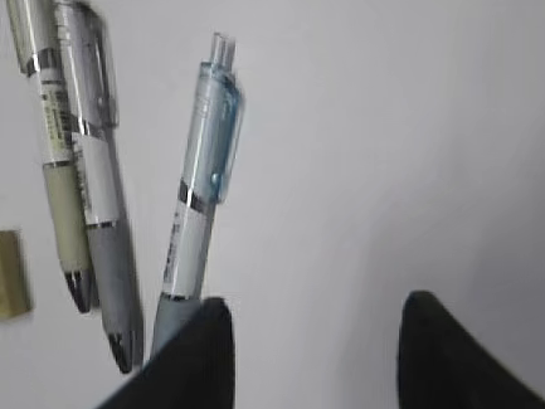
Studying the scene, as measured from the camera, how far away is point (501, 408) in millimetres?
78

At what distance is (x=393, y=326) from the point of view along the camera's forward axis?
0.695ft

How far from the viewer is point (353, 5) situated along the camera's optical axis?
21.3 centimetres

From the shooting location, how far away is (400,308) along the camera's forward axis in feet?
0.694

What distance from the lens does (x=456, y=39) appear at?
208 mm

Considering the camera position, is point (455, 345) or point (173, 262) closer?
point (455, 345)

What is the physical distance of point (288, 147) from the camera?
8.50 inches

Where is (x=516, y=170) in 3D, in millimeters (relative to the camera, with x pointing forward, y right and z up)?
(205, 83, 12)

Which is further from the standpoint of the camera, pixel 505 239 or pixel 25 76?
pixel 25 76

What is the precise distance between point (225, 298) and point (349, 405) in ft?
0.189

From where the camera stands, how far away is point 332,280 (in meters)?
0.214

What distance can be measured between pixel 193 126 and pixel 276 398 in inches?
3.94

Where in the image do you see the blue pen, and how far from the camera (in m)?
(207,176), 0.216 m

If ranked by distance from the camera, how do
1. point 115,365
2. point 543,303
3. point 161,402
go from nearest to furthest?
point 161,402, point 543,303, point 115,365

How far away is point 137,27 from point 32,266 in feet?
0.306

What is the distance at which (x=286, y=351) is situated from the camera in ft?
0.714

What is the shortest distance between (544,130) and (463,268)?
0.054 metres

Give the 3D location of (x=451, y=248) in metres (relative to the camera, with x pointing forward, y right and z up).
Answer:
(0.208, 0.061, -0.015)
